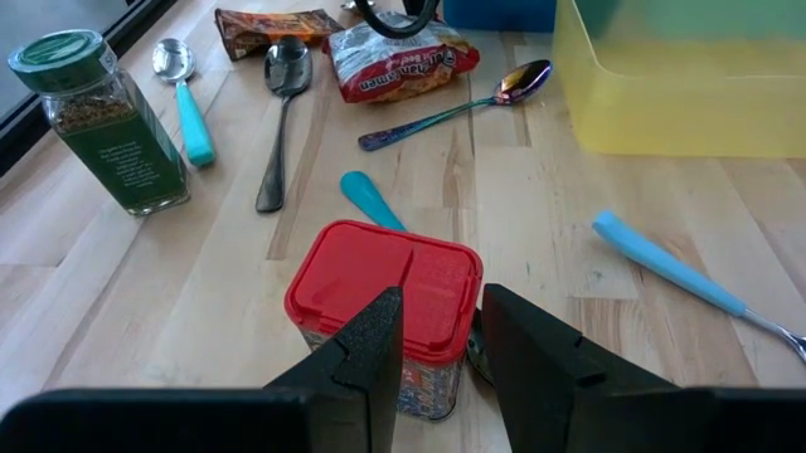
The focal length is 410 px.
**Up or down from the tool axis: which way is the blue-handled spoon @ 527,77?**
up

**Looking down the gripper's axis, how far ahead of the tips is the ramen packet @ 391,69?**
9.5 inches

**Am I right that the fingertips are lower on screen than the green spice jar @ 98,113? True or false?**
true

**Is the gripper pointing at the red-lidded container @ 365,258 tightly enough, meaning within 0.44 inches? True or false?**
false

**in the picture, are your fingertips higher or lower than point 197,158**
lower

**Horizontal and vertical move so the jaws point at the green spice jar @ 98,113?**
left by 7.1 inches; up by 1.6 inches

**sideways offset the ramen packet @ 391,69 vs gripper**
left by 0.9 inches

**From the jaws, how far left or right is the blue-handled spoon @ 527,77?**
right by 3.5 inches

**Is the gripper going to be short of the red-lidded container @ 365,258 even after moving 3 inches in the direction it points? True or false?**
false

